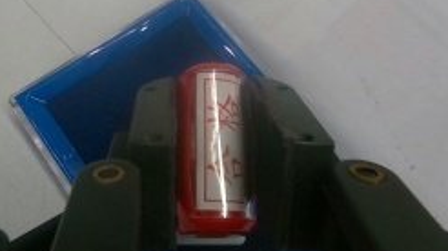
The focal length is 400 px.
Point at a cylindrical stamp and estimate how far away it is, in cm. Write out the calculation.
Pixel: (213, 200)
Edges: (215, 64), (215, 235)
Apparent size = 235 - 64 = 171 px
Physical size ≈ 3.9 cm
Distance = focal length × physical size / apparent size = 400 × 3.9 / 171 = 9.1 cm
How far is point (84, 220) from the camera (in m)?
0.06
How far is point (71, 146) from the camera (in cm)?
14.2
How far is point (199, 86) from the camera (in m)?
0.10
